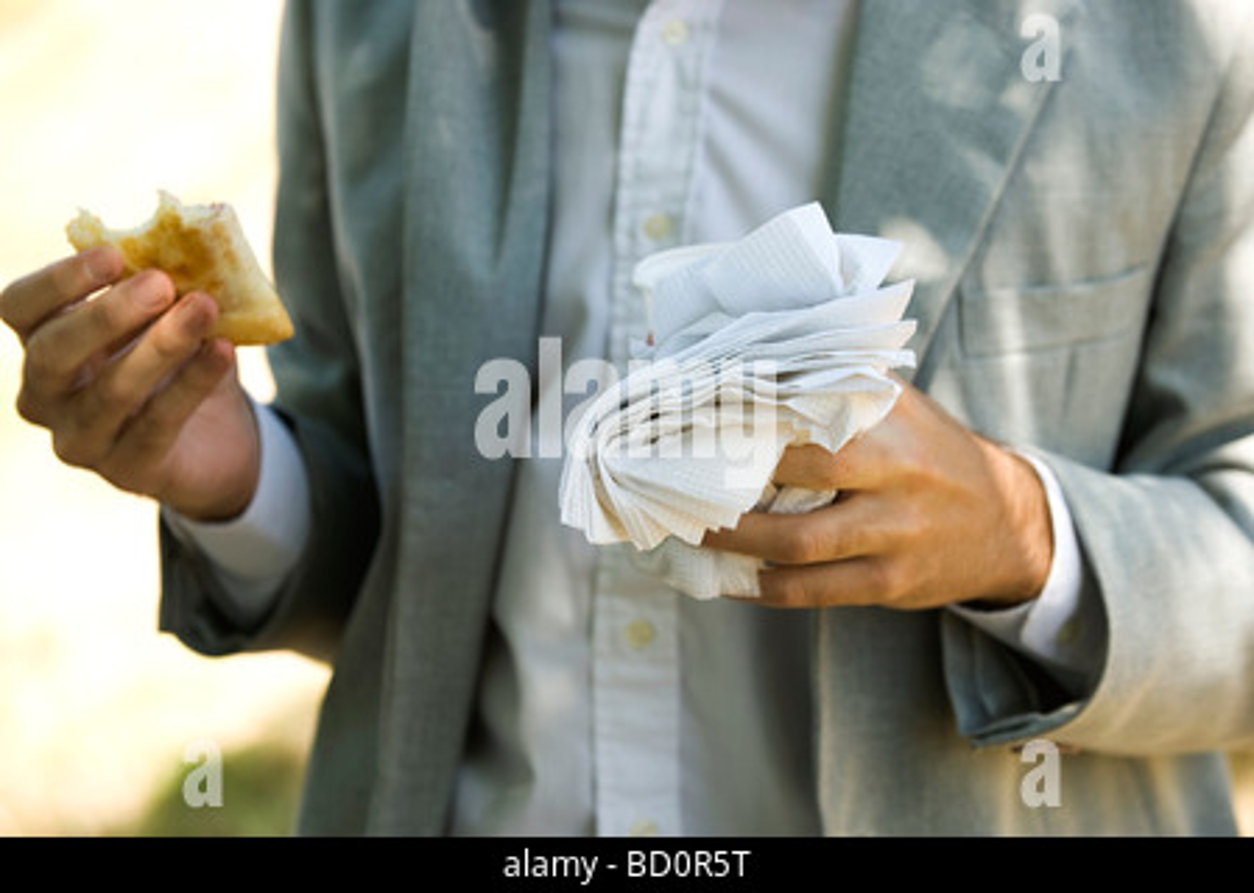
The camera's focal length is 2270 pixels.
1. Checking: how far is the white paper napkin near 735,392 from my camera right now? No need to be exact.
0.92 metres
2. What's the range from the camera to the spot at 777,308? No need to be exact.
0.95 metres
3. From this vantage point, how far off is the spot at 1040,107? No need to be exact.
1.06 metres
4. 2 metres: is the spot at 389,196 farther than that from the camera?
No
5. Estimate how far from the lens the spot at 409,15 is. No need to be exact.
1.21 metres
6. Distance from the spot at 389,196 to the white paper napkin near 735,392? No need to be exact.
0.34 metres
